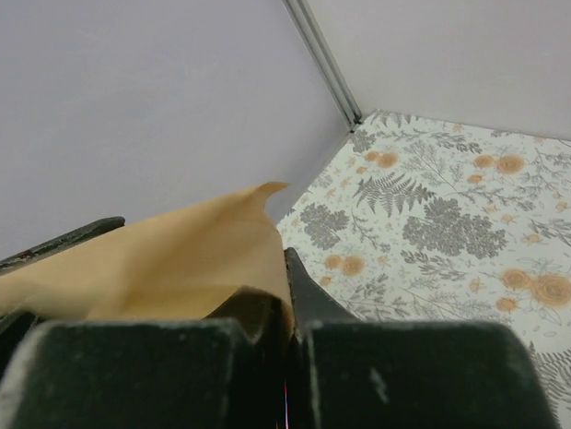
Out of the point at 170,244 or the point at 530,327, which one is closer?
the point at 170,244

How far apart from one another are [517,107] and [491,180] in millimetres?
123

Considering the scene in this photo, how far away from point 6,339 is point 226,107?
631 mm

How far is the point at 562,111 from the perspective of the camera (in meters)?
0.529

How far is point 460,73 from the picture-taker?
0.595 m

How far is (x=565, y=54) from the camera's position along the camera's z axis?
0.463 meters

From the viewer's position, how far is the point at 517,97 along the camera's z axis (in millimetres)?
561

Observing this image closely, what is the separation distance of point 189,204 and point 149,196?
0.080 metres

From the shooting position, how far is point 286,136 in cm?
80.2

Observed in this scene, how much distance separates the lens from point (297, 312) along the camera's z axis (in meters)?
0.083

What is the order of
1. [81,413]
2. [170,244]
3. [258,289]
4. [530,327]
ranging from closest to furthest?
[81,413] → [258,289] → [170,244] → [530,327]

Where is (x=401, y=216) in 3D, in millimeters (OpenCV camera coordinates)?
(202, 3, 631)

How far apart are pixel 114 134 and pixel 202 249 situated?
54.8cm

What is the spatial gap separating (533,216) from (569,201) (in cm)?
4.8

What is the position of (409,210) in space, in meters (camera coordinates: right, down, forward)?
(0.217, -0.006, 0.630)

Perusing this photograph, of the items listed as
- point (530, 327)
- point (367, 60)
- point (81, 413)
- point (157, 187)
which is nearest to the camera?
point (81, 413)

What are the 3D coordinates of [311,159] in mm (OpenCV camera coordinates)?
(63, -133, 869)

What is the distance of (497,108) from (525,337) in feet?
1.222

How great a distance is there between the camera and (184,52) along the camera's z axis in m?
0.611

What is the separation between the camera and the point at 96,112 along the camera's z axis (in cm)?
56.1

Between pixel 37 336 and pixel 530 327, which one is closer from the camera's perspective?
pixel 37 336

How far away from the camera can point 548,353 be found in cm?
41.7

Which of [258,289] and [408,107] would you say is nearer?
[258,289]
